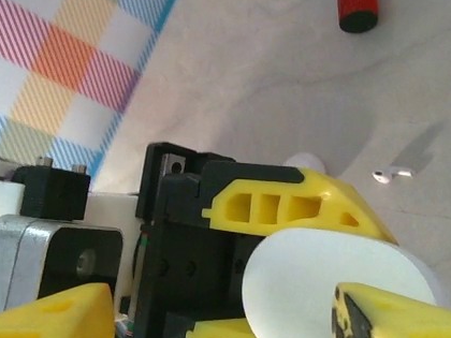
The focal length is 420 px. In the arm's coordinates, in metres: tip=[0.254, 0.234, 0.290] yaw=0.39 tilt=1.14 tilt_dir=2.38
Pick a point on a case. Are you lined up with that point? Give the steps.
Case: pixel (303, 291)
Where the gripper would land, going straight down: (323, 324)
Error right in the picture ≈ -0.005 m
Error up in the picture ≈ 0.010 m
Picture right, in the arm's axes = (cos(yaw), sin(yaw)) = (cos(0.39), sin(0.39)) = (0.925, 0.380)
Picture up, in the arm's axes = (-sin(yaw), cos(yaw)) = (-0.380, 0.925)
Move = error right · picture right + error up · picture up = -0.005 · (0.925, 0.380) + 0.010 · (-0.380, 0.925) = (-0.008, 0.007) m
Target = tip + move = (0.254, 0.234) + (-0.008, 0.007) = (0.246, 0.241) m
Distance to move = √((-0.008)² + 0.007²) = 0.011 m
Lined up (within 0.02 m)? 0.011 < 0.02, so yes
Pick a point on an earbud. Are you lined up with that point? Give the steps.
Earbud: pixel (392, 172)
Where the gripper would land, going straight down: (323, 324)
Error right in the picture ≈ -0.043 m, ignoring height (the point only appears right of the landing spot because of the viewpoint)
Error up in the picture ≈ 0.147 m
Picture right, in the arm's axes = (cos(yaw), sin(yaw)) = (cos(0.39), sin(0.39)) = (0.925, 0.380)
Picture up, in the arm's axes = (-sin(yaw), cos(yaw)) = (-0.380, 0.925)
Move = error right · picture right + error up · picture up = -0.043 · (0.925, 0.380) + 0.147 · (-0.380, 0.925) = (-0.096, 0.120) m
Target = tip + move = (0.254, 0.234) + (-0.096, 0.120) = (0.158, 0.354) m
Distance to move = √((-0.096)² + 0.120²) = 0.154 m
Lined up (within 0.02 m)? 0.154 ≥ 0.02, so no
